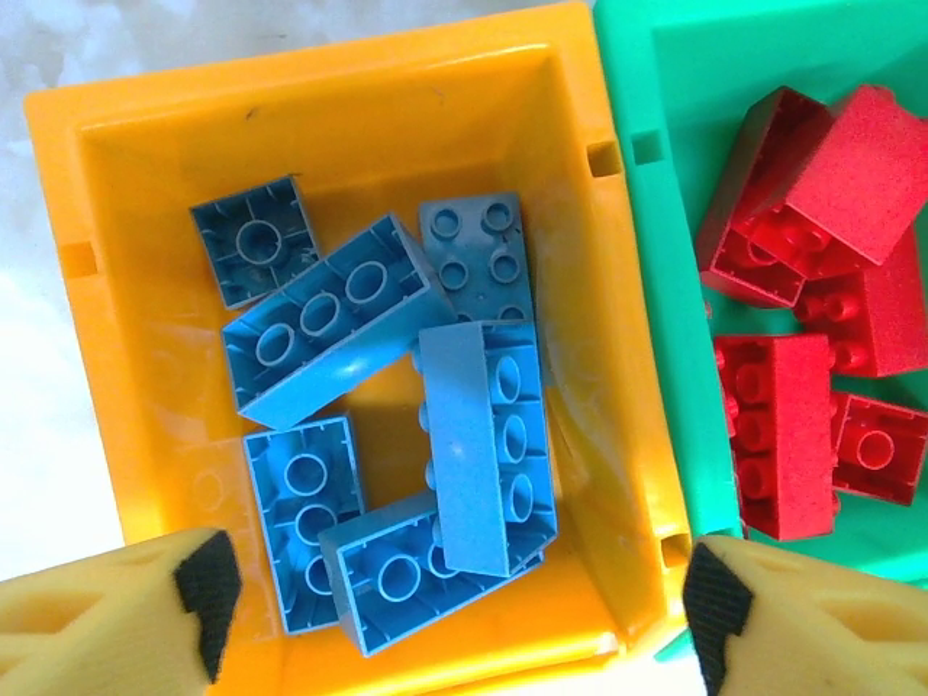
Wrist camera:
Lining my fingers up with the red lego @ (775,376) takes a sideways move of 4 in right.
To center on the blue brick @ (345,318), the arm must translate left.
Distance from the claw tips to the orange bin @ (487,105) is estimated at 4 in.
